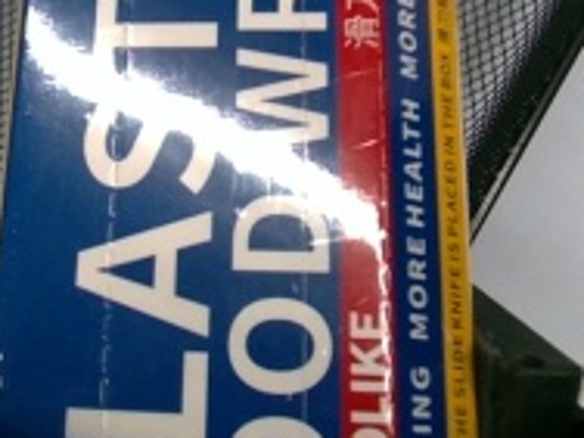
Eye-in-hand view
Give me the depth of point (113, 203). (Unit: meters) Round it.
0.07 meters.

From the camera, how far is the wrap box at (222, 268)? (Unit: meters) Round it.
0.07 meters.

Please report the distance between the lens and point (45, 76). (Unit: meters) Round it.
0.08 meters.

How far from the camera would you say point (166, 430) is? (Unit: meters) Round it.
0.06 meters.

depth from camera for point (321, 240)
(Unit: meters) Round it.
0.07 meters.

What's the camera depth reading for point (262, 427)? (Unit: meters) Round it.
0.07 meters.

